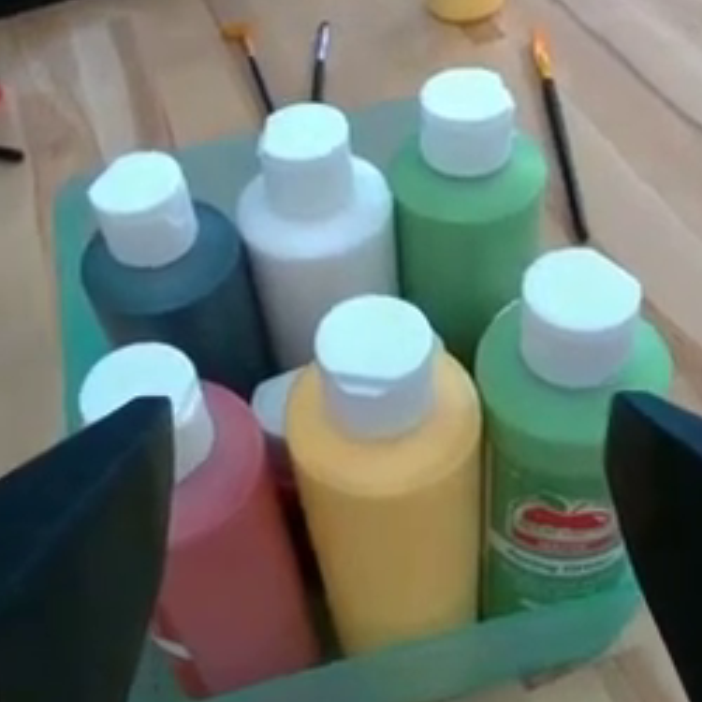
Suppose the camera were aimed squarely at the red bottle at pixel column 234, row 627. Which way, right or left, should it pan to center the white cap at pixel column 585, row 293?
Right
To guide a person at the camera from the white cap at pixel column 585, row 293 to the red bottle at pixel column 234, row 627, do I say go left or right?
Left
